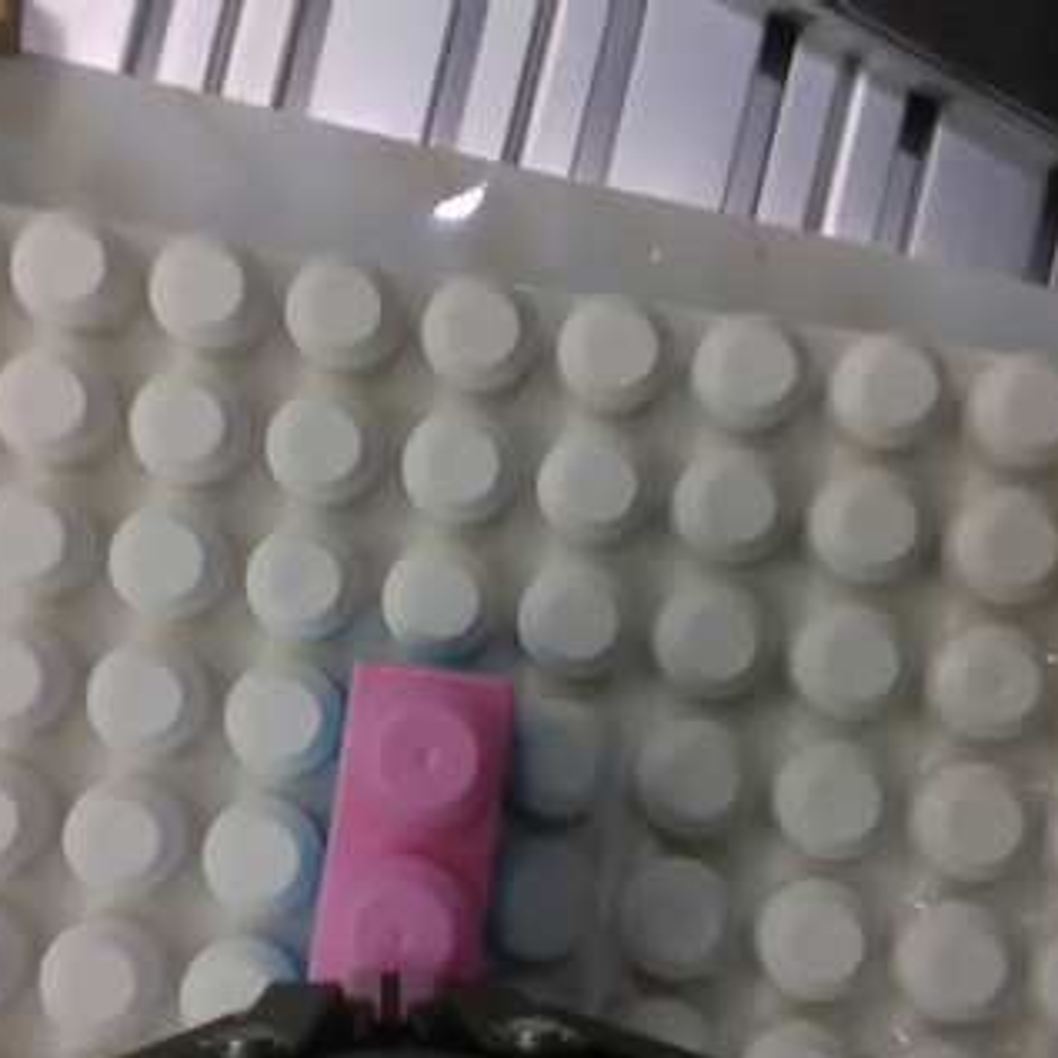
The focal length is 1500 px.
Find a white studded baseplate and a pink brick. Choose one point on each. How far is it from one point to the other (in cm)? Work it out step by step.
White studded baseplate: at (966, 629), depth ≈ 35.6 cm
Pink brick: at (425, 739), depth ≈ 28.5 cm
Gap across the image ≈ 12.9 cm
Depth gap = 35.6 - 28.5 = 7.1 cm
Distance = sqrt(gap across the image^2 + depth gap^2) = sqrt(12.9^2 + 7.1^2) = 14.7 cm
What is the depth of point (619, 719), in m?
0.358
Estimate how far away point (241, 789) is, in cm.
35.7
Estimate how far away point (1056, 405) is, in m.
0.349
